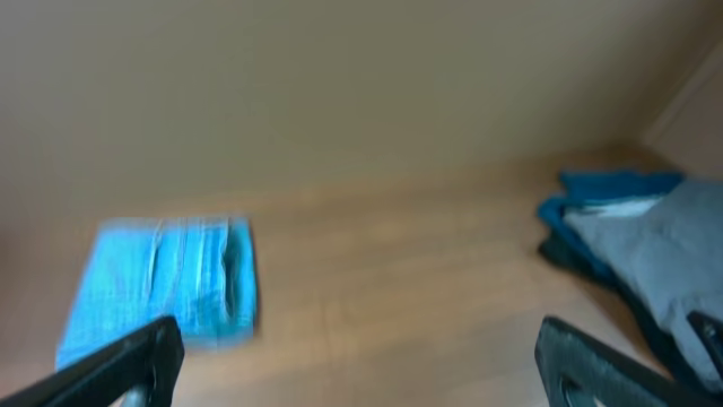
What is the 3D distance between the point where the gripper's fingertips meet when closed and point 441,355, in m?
0.471

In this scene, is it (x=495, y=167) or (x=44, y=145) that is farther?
(x=495, y=167)

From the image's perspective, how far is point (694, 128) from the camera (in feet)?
2.879

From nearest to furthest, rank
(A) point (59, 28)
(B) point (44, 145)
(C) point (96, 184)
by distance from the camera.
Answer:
(A) point (59, 28), (B) point (44, 145), (C) point (96, 184)

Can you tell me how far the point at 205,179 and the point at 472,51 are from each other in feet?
1.825

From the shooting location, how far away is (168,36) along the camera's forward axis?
521mm

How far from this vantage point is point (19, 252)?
62.4 cm

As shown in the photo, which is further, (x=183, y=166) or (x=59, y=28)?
(x=183, y=166)

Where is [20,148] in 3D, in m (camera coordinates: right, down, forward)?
(-0.534, -0.088, 0.567)

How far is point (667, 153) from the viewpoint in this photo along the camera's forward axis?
0.941 metres

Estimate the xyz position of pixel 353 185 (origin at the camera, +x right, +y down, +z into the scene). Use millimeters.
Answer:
(-21, -41, 794)

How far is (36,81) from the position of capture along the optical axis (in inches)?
20.23

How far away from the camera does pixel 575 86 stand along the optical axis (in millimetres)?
805

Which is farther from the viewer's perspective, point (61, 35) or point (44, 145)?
point (44, 145)

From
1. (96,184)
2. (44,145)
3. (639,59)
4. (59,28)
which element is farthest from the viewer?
(639,59)

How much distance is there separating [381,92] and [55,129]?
0.530 m

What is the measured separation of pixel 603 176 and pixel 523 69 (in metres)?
0.329

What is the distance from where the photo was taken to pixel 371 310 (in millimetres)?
567

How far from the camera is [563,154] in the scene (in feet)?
3.032

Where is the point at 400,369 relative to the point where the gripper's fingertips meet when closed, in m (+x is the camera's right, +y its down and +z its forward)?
(0.053, 0.191, 0.405)

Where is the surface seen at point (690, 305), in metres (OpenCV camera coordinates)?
(0.496, 0.153, 0.548)

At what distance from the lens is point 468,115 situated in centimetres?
77.4

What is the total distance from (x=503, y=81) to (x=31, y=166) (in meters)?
0.858

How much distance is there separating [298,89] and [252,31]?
0.119m

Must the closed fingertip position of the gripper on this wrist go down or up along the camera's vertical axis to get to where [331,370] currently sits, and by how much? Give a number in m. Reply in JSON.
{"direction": "down", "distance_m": 0.190}

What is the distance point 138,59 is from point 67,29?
0.274 feet

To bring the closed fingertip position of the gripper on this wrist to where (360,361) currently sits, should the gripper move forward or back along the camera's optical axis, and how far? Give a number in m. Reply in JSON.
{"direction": "forward", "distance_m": 0.411}
